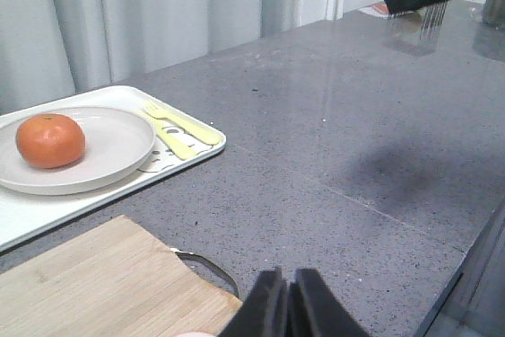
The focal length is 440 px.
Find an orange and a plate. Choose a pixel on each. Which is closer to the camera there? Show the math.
Orange: at (50, 139), depth ≈ 49.9 cm
Plate: at (120, 138), depth ≈ 60.5 cm
Depths: 49.9 < 60.5
Closer to the camera: orange
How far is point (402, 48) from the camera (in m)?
1.038
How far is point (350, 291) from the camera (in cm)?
40.8
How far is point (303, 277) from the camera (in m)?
0.117
